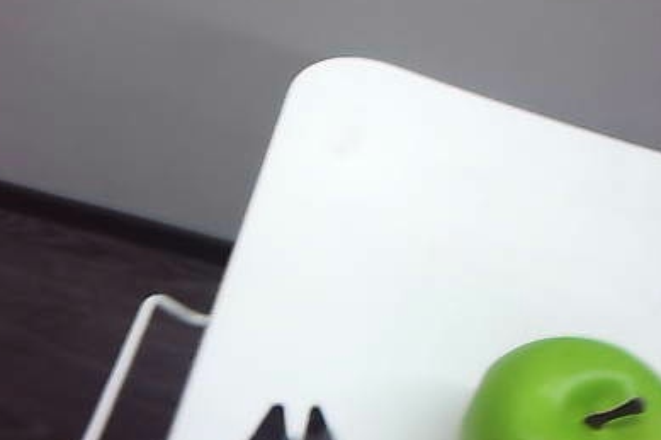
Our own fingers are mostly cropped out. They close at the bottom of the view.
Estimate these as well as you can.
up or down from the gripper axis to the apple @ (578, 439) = down
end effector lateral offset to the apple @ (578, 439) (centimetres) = right 7
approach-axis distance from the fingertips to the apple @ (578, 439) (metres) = 0.10
